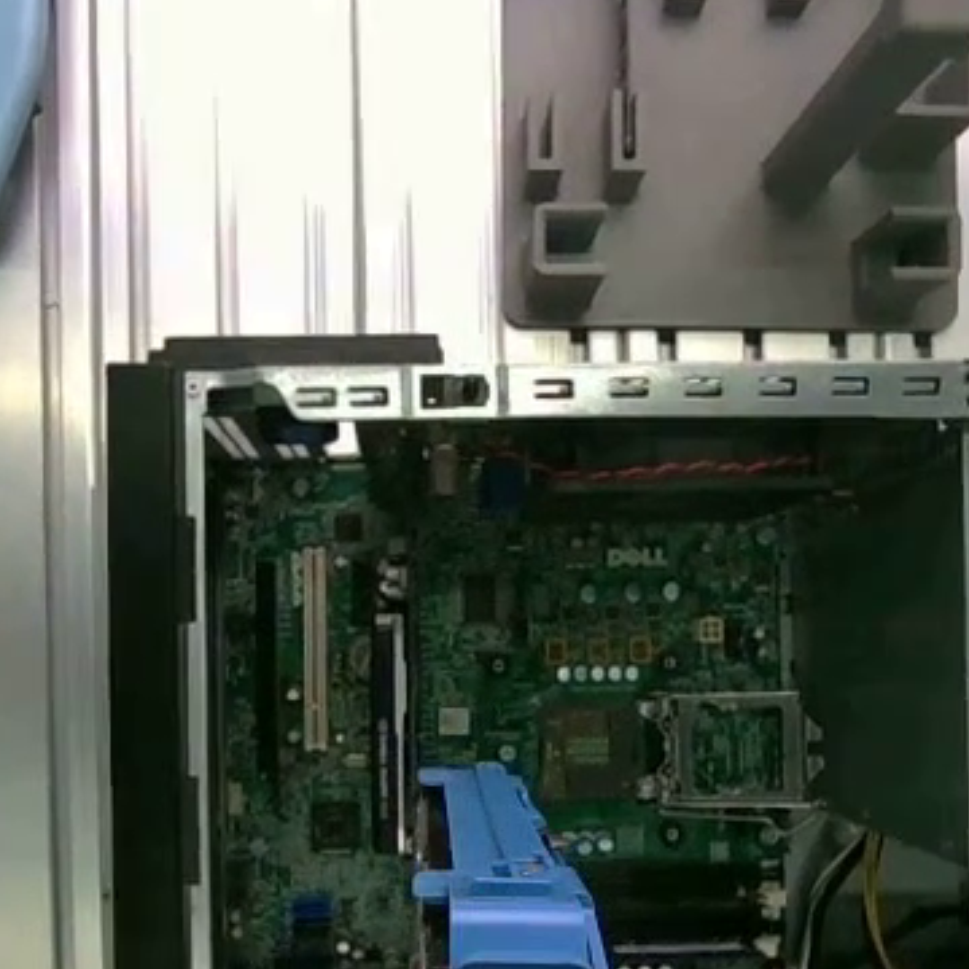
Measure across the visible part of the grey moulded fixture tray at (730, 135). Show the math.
Physical size ≈ 20.1 cm
Edges: (504, 149), (951, 149)
Size in the image = 951 − 504 = 447 px
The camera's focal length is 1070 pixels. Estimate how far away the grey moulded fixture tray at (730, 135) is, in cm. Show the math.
Depth = focal length × physical size ÷ size in the image = 1070 × 20.1 ÷ 447 = 48.1 cm
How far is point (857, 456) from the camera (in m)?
0.36
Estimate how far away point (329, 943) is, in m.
0.46
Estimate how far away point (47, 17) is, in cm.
44.8
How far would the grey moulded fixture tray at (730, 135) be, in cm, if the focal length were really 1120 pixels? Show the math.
Depth = focal length × physical size ÷ size in the image = 1120 × 20.1 ÷ 447 = 50.4 cm
